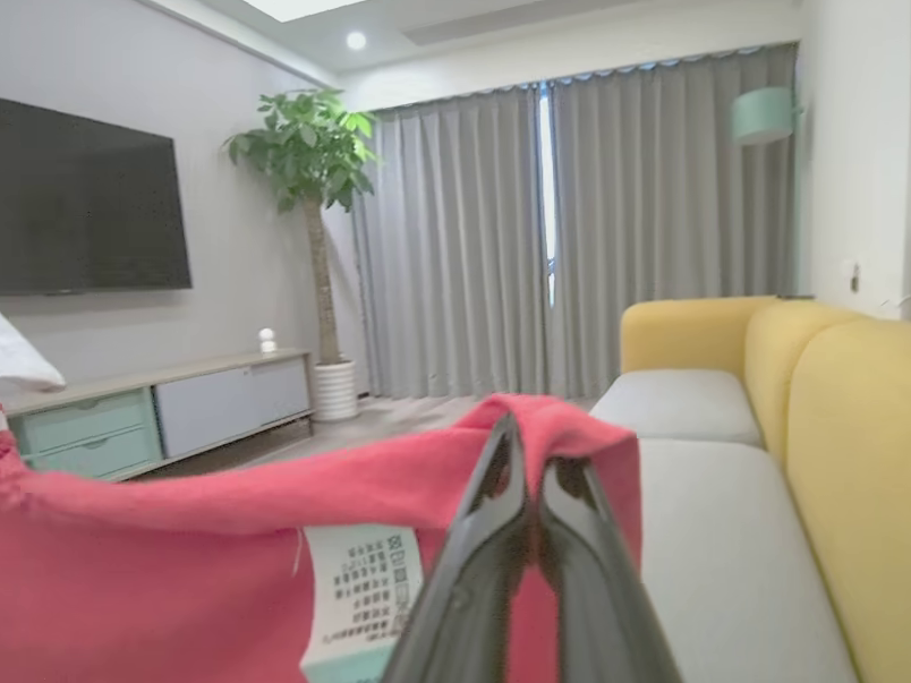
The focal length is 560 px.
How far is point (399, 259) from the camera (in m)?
3.97
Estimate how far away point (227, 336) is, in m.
2.96
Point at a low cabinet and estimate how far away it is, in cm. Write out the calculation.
Location: (165, 417)
Opposite edges: (155, 373), (171, 461)
Span in the image = sqrt((171 - 155)^2 + (461 - 373)^2) = 89 px
Real span: about 36.9 cm
Depth = focal length * real span / span in the image = 560 * 36.9 / 89 = 232.2 cm
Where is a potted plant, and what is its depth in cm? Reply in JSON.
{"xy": [314, 158], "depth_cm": 310.1}
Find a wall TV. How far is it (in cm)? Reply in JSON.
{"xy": [8, 191], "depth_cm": 194.5}
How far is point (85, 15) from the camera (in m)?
2.24
